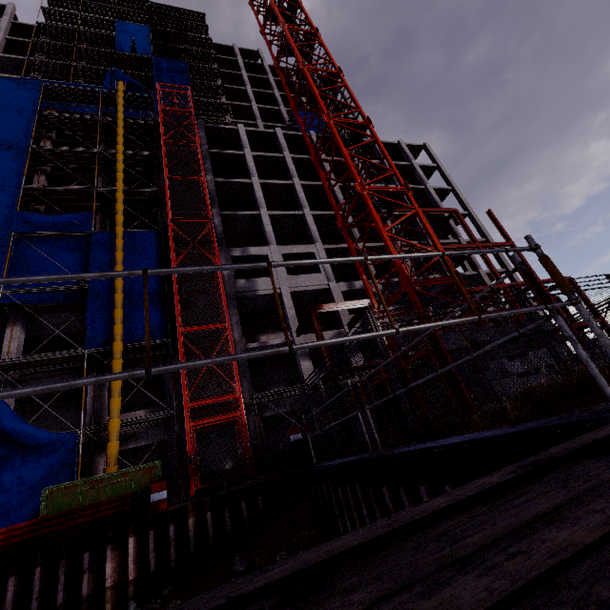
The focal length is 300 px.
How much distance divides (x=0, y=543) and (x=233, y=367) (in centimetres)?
969

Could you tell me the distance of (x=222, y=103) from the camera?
121 ft

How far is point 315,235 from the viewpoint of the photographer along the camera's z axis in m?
26.4

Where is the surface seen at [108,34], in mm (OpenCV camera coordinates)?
(-24381, -33472, 37781)

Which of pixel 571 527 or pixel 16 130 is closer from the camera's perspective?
pixel 571 527

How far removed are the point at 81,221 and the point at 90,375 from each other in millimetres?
9830

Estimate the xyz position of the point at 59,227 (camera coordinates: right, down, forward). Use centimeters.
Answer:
(-1513, -479, 1880)

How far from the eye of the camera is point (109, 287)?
17672mm

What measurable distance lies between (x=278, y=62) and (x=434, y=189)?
2249 cm

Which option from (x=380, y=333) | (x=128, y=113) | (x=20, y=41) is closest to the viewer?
(x=380, y=333)

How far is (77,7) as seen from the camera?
40594 millimetres

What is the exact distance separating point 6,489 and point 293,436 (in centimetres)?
1182

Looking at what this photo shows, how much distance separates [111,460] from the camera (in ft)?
41.3

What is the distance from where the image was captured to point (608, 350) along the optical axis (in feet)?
6.79

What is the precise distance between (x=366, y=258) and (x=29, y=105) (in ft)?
110

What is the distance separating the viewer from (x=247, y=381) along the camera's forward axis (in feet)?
61.5

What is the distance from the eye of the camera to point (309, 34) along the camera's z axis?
20.6 m

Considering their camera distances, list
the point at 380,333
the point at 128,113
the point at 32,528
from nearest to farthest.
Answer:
the point at 380,333
the point at 32,528
the point at 128,113

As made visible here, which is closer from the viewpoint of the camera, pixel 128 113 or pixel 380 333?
pixel 380 333

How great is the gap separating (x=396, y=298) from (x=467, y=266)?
28841 mm

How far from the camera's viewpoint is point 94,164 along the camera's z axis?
77.4 feet

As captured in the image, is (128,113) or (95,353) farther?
(128,113)

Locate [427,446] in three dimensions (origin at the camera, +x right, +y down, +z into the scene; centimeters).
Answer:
(167, 193, 415)
